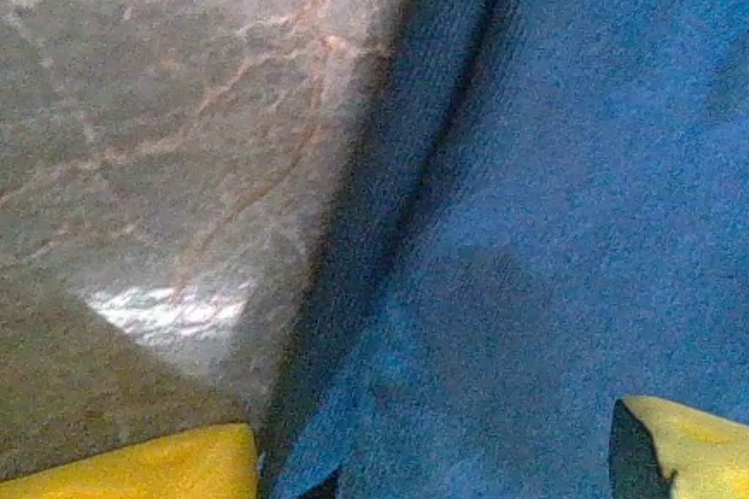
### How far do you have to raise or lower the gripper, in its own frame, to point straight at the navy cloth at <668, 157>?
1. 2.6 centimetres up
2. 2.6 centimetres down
1. 2.6 centimetres up

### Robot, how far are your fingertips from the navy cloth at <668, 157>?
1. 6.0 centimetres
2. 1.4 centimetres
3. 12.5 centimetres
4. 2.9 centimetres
1. 6.0 centimetres

